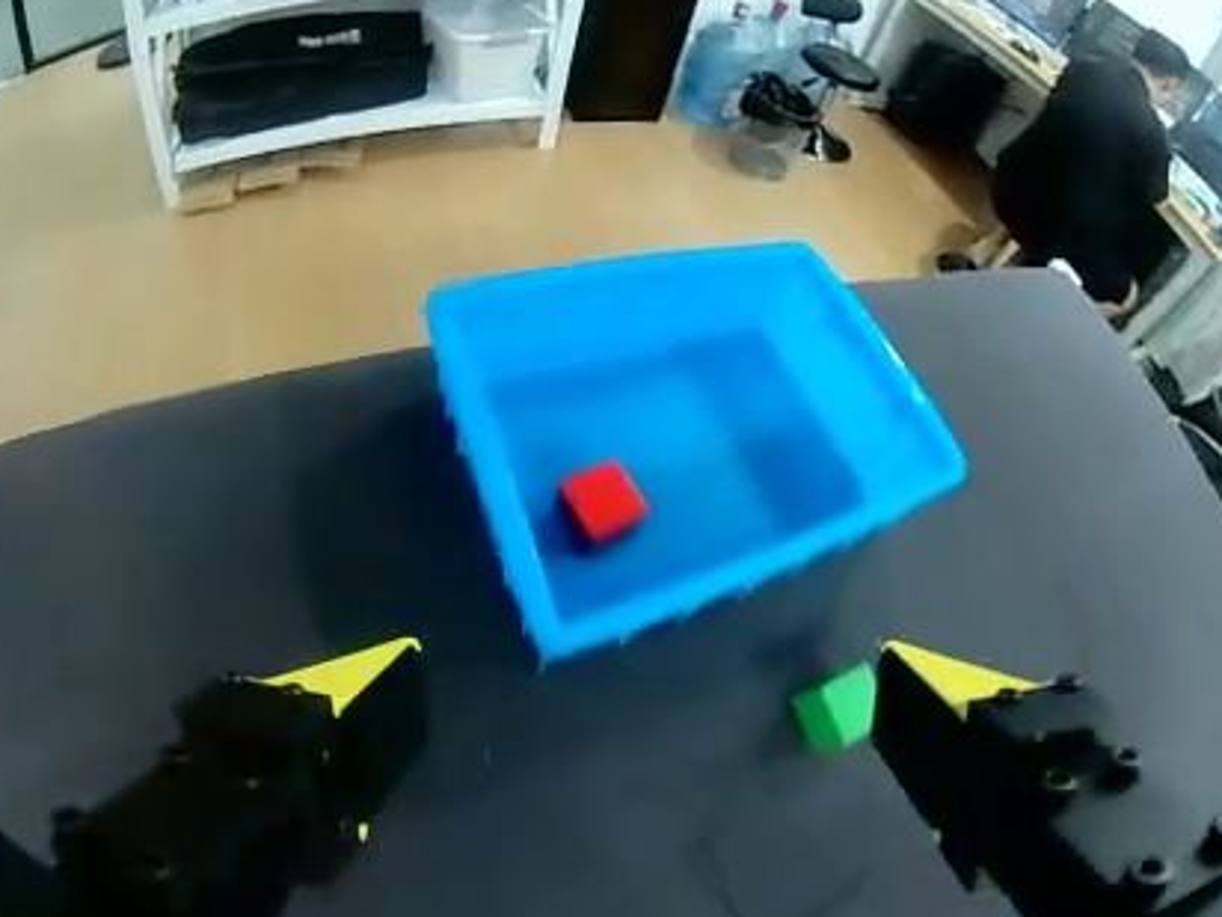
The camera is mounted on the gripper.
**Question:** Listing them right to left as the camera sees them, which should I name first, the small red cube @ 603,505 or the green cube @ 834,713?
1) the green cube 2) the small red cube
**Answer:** 1) the green cube

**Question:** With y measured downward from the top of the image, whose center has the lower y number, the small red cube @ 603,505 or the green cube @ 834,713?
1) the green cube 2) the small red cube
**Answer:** 2) the small red cube

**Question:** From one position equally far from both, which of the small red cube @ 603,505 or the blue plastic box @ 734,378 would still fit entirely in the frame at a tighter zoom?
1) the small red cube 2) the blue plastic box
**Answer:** 1) the small red cube

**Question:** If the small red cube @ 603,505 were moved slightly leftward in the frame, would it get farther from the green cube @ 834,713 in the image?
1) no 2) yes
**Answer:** 2) yes

